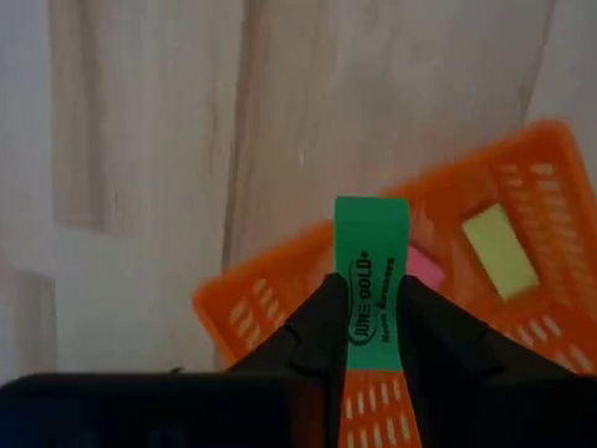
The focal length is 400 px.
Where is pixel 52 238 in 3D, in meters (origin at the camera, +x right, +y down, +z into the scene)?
(-0.132, 0.008, 0.232)

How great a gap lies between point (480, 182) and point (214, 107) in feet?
0.443

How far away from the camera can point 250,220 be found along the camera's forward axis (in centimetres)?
21.4

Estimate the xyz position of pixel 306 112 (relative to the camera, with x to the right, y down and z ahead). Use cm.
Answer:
(0.4, -5.4, 19.7)

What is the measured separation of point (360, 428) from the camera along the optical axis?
0.639 ft

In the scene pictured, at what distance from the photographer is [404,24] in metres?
0.181

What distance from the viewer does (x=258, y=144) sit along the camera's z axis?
204mm

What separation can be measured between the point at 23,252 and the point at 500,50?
10.59 inches

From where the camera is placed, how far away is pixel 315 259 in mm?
211

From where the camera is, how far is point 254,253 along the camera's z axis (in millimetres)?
218

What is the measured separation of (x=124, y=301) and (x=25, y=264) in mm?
58

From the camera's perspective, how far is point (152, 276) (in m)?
0.229

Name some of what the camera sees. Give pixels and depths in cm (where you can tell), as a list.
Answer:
- green eraser [372,285]: 10.3 cm
- orange eraser bin [557,208]: 15.0 cm
- yellow eraser [498,250]: 18.8 cm
- pink eraser [422,269]

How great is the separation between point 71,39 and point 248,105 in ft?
0.296

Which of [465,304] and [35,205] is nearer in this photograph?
[465,304]

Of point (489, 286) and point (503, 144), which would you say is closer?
point (503, 144)

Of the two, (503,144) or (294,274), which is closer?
(503,144)

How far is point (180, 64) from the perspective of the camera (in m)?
0.200
